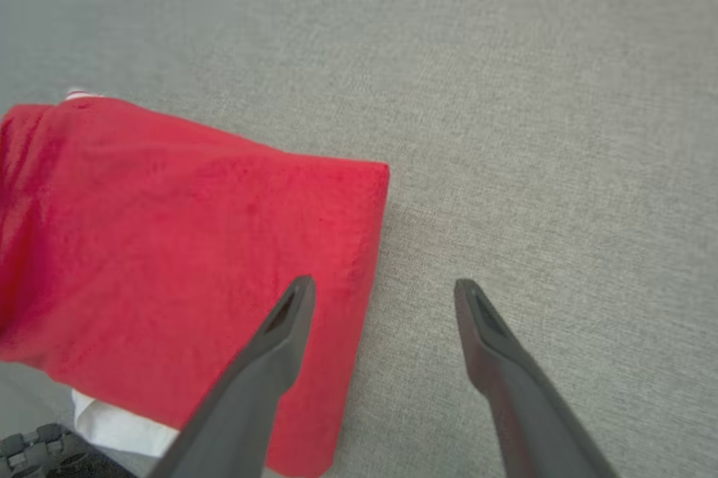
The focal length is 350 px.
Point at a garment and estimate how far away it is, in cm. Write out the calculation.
Position in the image: (165, 270)
Endpoints: (119, 406), (188, 120)
Apparent size = √((188 - 119)² + (406 - 120)²) = 294 px
Real size ≈ 14.1 cm
Distance from the camera = focal length × real size / apparent size = 350 × 14.1 / 294 = 16.8 cm
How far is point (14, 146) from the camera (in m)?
0.171
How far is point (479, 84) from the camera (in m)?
0.204
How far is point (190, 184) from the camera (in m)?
0.160
